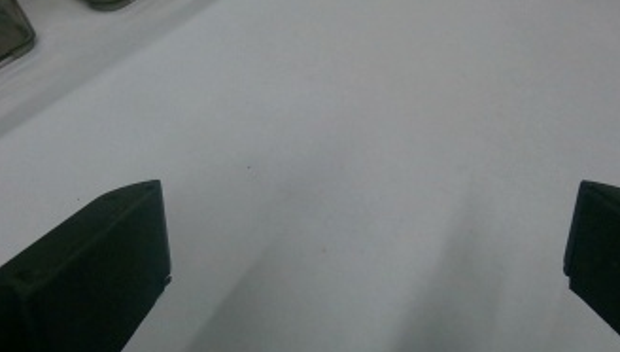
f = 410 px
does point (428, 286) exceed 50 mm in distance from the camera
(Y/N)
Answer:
Y
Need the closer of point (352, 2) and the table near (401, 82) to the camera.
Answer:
The table near (401, 82)
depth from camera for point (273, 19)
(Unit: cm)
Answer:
19.5 cm
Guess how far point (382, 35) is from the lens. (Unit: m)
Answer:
0.194 m
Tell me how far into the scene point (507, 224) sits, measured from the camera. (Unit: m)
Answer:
0.139 m
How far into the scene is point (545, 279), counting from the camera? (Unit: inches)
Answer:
5.1 in
